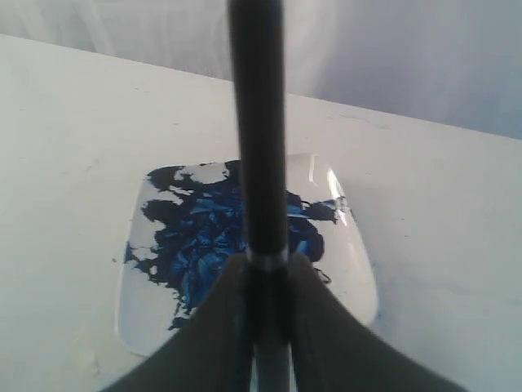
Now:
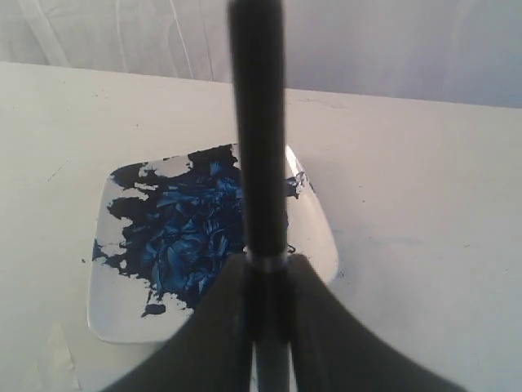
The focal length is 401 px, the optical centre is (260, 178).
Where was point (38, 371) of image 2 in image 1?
[61, 373]
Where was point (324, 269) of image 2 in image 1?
[361, 307]
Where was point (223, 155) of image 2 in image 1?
hidden
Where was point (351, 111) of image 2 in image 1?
[397, 134]
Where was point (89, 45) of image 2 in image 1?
[135, 33]
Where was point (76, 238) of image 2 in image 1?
[108, 236]
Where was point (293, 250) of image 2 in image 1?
[327, 279]
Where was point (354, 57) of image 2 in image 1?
[406, 77]
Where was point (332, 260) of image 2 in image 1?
[370, 298]
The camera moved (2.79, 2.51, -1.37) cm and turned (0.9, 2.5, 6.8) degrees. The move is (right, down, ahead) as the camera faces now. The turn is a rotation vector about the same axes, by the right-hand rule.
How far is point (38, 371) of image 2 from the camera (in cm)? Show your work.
Same point in image 1: (61, 373)
Lens distortion: small
With the camera's turn undone = (61, 373) rotated by (-0.9, -2.5, -6.8) degrees = (63, 409)
Shift in y = 409 - 371 = 38 px
Pixels from centre = 409 - 178 = 231 px
Depth = (focal length * move down - pixels from centre * move ahead) / shift = (401 * 2.51 - 231 * (-1.37)) / 38 = (1006.51 - (-316.47)) / 38 = 1322.98 / 38 = 34.8 cm
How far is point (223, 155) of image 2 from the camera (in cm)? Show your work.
Same point in image 1: hidden, so can't triangulate
Estimated depth ≈ 54.4 cm
